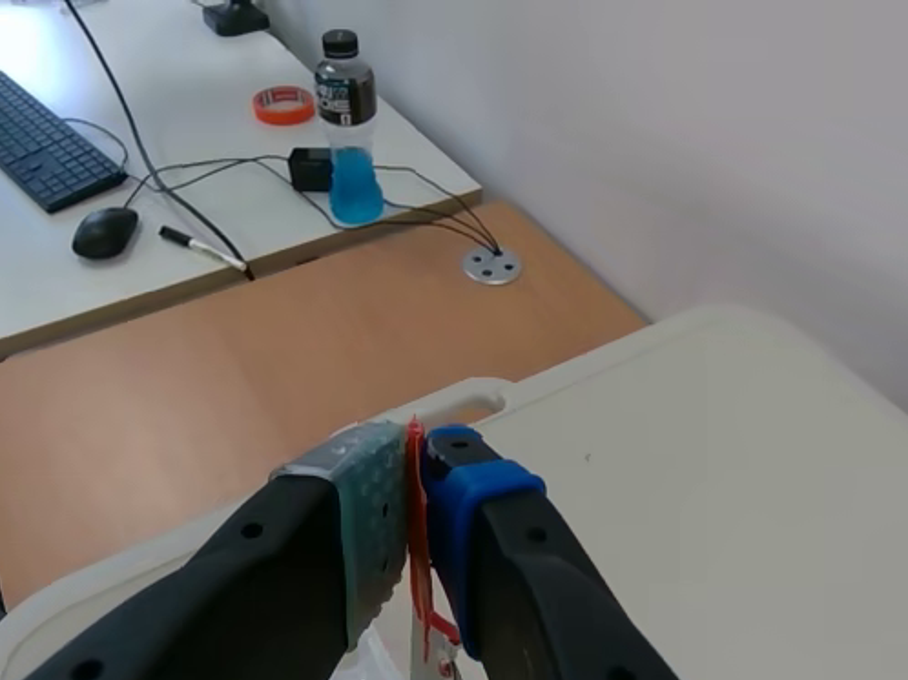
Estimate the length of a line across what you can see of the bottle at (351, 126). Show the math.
Actual size ≈ 5.8 cm
Edge pixels: (323, 129), (372, 125)
Size in the image = √((372 - 323)² + (129 - 125)²) = 49 px
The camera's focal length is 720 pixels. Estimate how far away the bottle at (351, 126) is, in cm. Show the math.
Depth = focal length · actual size / size in the image = 720 · 5.8 / 49 = 85.2 cm
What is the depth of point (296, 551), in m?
0.089
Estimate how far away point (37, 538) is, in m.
0.627
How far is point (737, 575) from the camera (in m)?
0.379
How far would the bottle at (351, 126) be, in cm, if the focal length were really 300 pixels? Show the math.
Depth = focal length · actual size / size in the image = 300 · 5.8 / 49 = 35.5 cm
